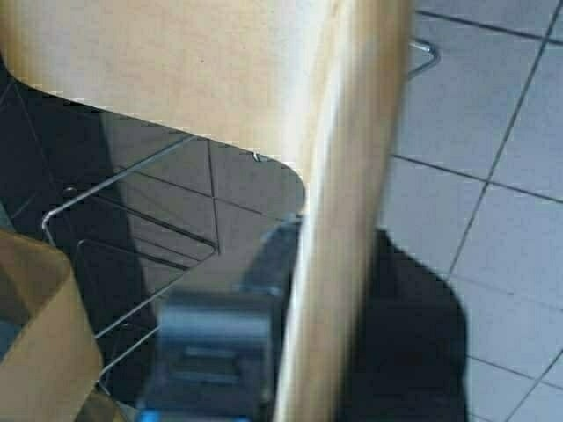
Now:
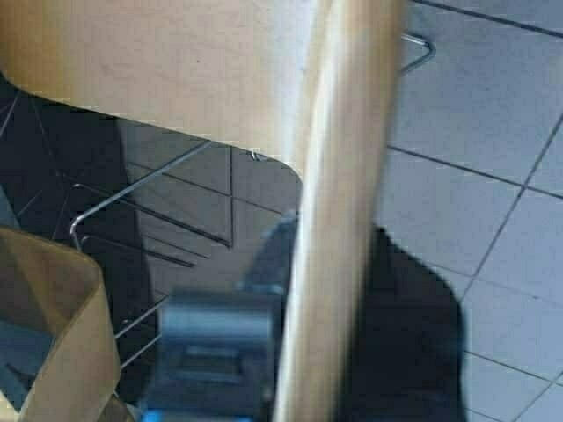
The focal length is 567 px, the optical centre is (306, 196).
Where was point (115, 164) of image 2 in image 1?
[99, 165]
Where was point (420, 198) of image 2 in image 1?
[391, 194]
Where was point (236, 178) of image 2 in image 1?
[214, 177]
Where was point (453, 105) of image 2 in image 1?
[416, 101]
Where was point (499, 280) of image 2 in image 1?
[473, 277]
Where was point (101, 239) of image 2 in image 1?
[90, 240]
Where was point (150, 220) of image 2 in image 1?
[134, 220]
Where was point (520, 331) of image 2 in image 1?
[498, 329]
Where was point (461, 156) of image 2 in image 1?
[428, 151]
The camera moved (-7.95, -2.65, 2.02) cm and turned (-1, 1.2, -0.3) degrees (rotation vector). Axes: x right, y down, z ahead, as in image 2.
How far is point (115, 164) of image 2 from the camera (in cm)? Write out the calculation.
Match in image 1: (99, 165)
Lens distortion: small
With the camera's turn undone = (99, 165) rotated by (1, -1.2, 0.3) degrees = (85, 154)
Shift in x = 85 - 115 = -30 px
Pixels from centre = 85 - 306 = -221 px
Depth = (focal length · move right - pixels from centre · move ahead) / shift = (567 · (-7.95) - (-221) · 2.02) / (-30) = (-4507.65 - (-446.42)) / (-30) = -4061.23 / (-30) = 135.4 cm
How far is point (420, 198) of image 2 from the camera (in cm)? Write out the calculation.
Match in image 1: (391, 194)
Lens distortion: small
With the camera's turn undone = (391, 194) rotated by (1, -1.2, 0.3) degrees = (379, 185)
Shift in x = 379 - 420 = -41 px
Pixels from centre = 379 - 306 = 73 px
Depth = (focal length · move right - pixels from centre · move ahead) / shift = (567 · (-7.95) - 73 · 2.02) / (-41) = (-4507.65 - 147.46) / (-41) = -4655.11 / (-41) = 113.5 cm
